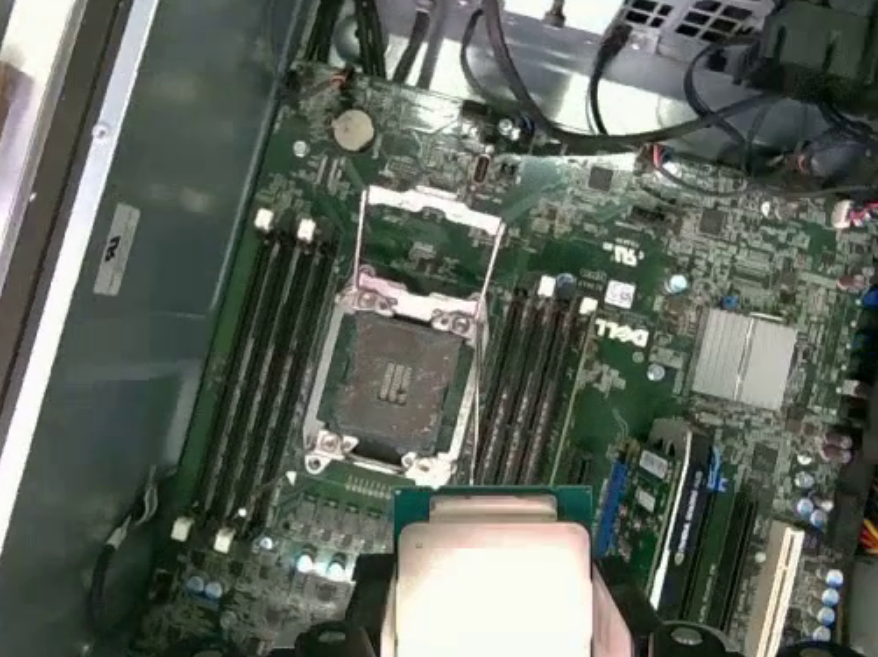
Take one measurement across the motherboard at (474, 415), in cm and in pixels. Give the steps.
Real size ≈ 31.2 cm
Edges: (211, 354), (834, 499)
Apparent size = sqrt((834 - 211)^2 + (499 - 354)^2) = 640 px
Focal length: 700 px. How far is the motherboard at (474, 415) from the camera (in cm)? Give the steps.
Depth = focal length * real size / apparent size = 700 * 31.2 / 640 = 34.1 cm
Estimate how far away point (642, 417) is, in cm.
34.0
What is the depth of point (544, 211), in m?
0.345
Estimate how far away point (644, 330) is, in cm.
34.2
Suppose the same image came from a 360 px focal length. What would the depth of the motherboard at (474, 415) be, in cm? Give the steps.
Depth = focal length * real size / apparent size = 360 * 31.2 / 640 = 17.6 cm
